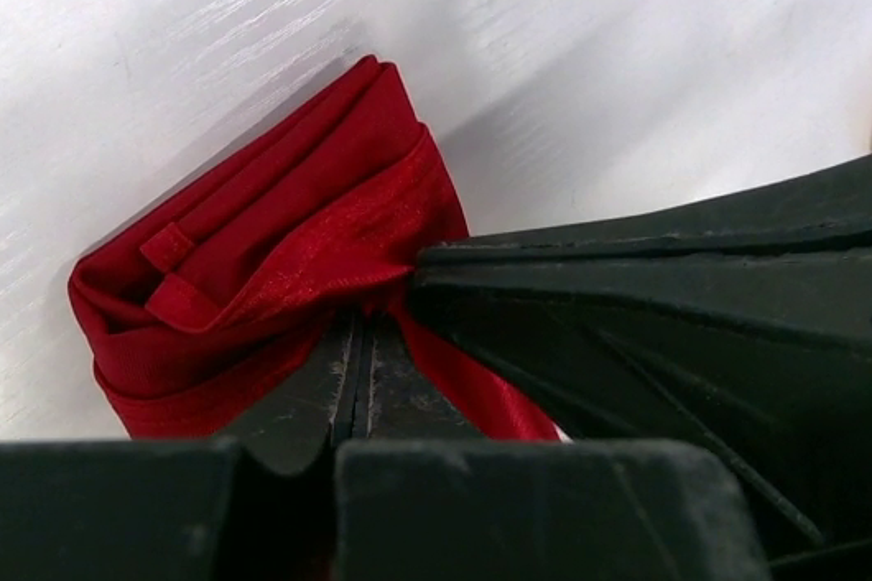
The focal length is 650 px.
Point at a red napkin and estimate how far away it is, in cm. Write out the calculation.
Position in the image: (208, 300)
Endpoints: (108, 395), (410, 269)
Span in the image = sqrt((410 - 108)**2 + (395 - 269)**2) = 327 px
Physical span ~ 6.6 cm
Distance from the camera = focal length * physical span / span in the image = 650 * 6.6 / 327 = 13.1 cm
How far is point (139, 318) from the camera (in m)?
0.125
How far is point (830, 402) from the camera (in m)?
0.088
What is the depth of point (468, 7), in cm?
14.7
